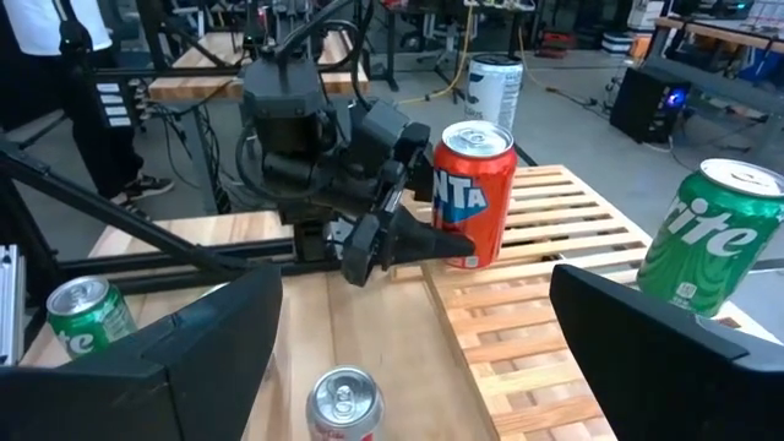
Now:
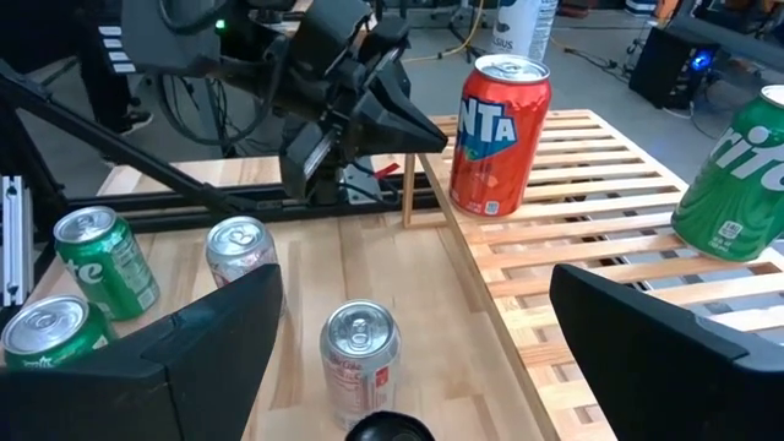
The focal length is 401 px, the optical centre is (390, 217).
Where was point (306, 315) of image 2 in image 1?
[295, 373]
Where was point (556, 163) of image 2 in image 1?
[533, 221]
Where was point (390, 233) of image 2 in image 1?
[377, 287]
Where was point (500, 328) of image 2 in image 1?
[476, 395]
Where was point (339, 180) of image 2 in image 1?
[327, 237]
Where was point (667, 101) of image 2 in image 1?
[646, 136]
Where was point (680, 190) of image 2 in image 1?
[646, 245]
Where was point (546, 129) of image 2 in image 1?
[523, 187]
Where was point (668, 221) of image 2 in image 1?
[634, 278]
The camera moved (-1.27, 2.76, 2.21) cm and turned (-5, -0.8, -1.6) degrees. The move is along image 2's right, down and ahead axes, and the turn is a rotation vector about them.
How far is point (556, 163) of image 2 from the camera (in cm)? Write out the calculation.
In image 1: (533, 221)
Lens distortion: small
Without the rotation = (533, 221) rotated by (5, 0.8, 1.6) degrees = (540, 190)
Disparity in y = 190 − 163 = 27 px
Pixels from centre = 190 − 217 = -27 px
Depth = (focal length × move down − pixels from centre × move ahead) ÷ disparity = (401 × 2.76 − (-27) × 2.21) ÷ 27 = (1106.76 − (-59.67)) ÷ 27 = 1166.43 ÷ 27 = 43.2 cm
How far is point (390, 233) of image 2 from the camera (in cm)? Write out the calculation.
In image 1: (377, 287)
Lens distortion: small
Without the rotation = (377, 287) rotated by (5, 0.8, 1.6) degrees = (381, 251)
Disparity in y = 251 − 233 = 18 px
Pixels from centre = 251 − 217 = 34 px
Depth = (focal length × move down − pixels from centre × move ahead) ÷ disparity = (401 × 2.76 − 34 × 2.21) ÷ 18 = (1106.76 − 75.14) ÷ 18 = 1031.62 ÷ 18 = 57.3 cm
